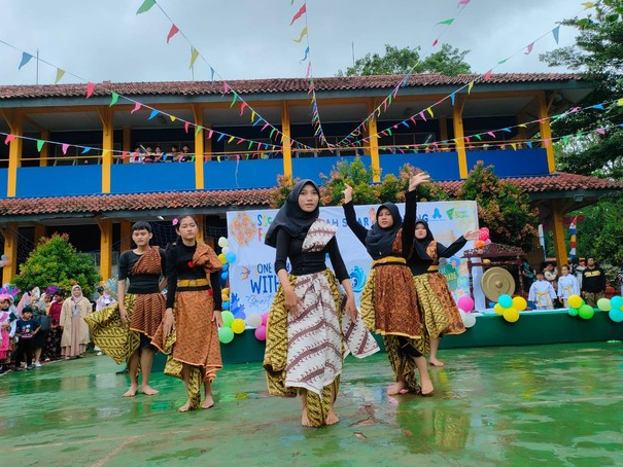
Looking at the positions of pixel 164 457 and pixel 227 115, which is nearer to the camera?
pixel 164 457

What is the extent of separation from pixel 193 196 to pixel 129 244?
2445mm

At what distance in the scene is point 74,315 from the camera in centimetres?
946

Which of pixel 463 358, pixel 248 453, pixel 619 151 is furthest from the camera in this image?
pixel 619 151

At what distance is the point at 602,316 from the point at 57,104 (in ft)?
43.0

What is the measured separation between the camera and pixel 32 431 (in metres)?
3.32

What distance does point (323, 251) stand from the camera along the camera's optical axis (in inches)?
126

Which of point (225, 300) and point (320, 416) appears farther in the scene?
point (225, 300)

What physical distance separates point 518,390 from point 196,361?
7.97 feet

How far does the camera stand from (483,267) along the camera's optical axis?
918cm

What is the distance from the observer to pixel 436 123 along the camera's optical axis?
598 inches

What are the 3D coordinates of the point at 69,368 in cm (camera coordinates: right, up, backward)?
(-368, -206, -748)

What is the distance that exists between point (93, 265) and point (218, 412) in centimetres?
977

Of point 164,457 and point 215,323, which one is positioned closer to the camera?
point 164,457

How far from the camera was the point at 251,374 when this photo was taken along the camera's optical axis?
5372 mm

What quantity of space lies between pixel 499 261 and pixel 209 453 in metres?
8.05

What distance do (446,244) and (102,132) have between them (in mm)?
11601

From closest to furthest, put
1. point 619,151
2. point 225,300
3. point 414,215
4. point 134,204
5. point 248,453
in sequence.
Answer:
point 248,453 < point 414,215 < point 225,300 < point 134,204 < point 619,151

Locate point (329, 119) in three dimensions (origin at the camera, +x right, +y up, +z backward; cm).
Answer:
(54, 352, -1515)

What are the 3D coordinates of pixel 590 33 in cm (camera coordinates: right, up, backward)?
(833, 598, -1453)

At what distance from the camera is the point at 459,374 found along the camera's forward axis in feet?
14.8

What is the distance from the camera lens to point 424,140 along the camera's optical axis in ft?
49.8

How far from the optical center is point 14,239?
13148 mm
